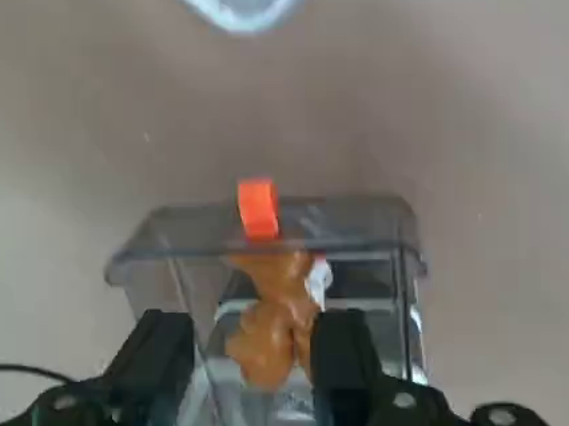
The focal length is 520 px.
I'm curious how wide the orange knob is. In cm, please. My estimate is 1.5 cm.
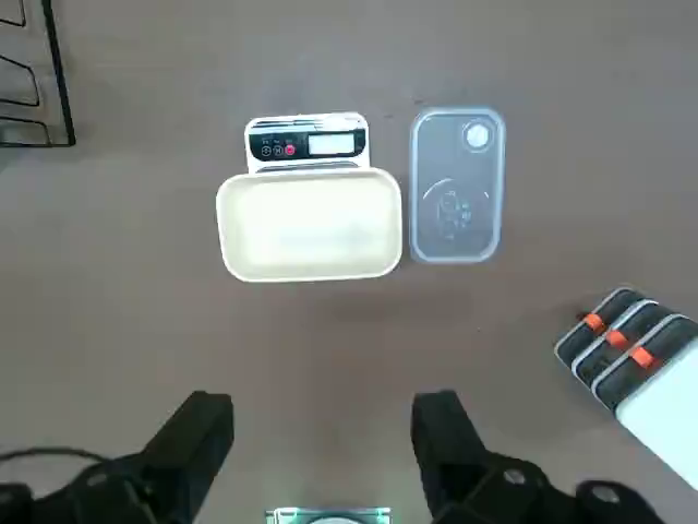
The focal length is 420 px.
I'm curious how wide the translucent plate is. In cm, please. My estimate is 11.8 cm.
